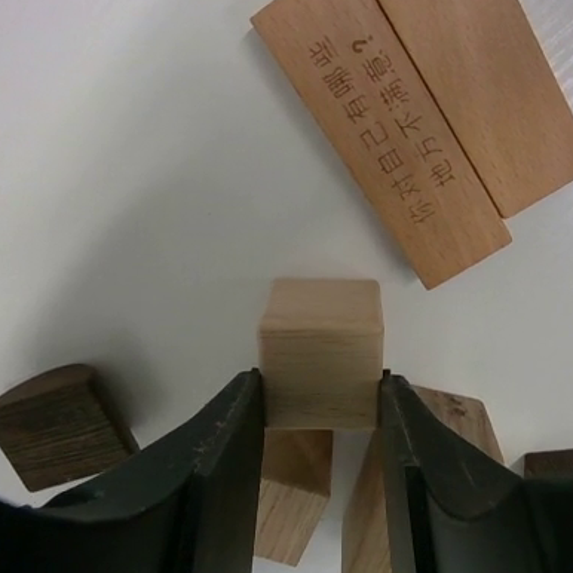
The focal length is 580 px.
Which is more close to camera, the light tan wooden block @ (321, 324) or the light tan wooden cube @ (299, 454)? The light tan wooden block.
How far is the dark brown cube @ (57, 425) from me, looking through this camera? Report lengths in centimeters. 16.2 cm.
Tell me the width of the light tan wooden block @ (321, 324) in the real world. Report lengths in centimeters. 2.9 cm.
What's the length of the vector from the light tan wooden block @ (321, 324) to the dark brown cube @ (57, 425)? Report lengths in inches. 3.3 in.
